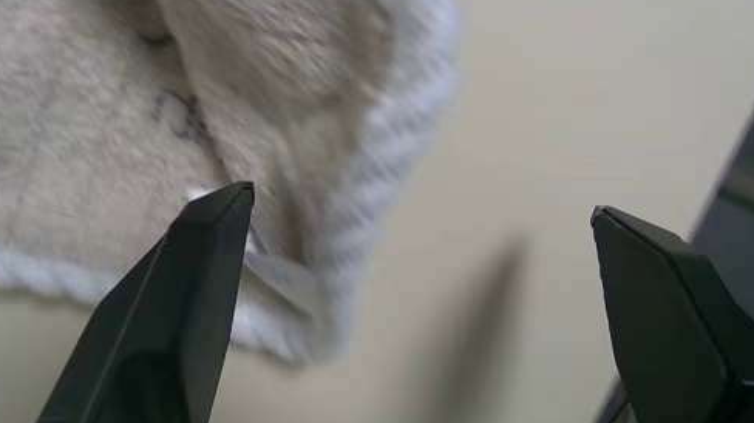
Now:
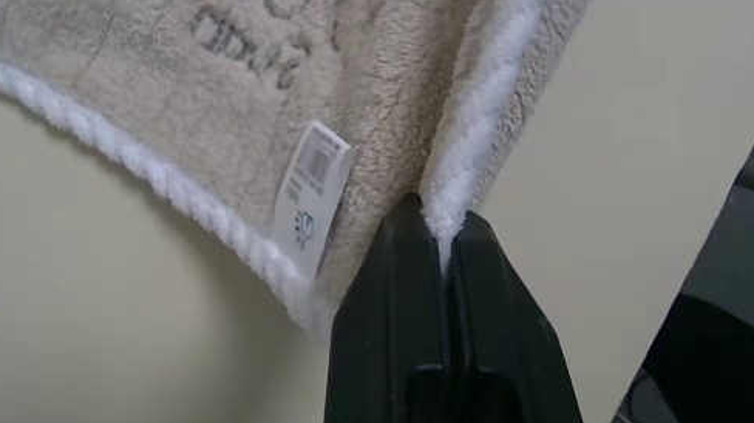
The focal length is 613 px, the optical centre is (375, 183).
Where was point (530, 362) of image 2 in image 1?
on the gripper
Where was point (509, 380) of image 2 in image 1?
on the gripper
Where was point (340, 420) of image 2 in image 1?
on the gripper
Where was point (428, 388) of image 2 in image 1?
on the gripper
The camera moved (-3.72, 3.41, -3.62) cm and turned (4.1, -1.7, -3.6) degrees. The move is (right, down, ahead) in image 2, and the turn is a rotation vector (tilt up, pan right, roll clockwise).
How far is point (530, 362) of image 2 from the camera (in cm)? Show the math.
Match in image 1: it moves with the camera, so can't triangulate
Depth by eye ~ 8.3 cm
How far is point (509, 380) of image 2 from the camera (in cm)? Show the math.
Match in image 1: it moves with the camera, so can't triangulate
Depth by eye ~ 8.1 cm
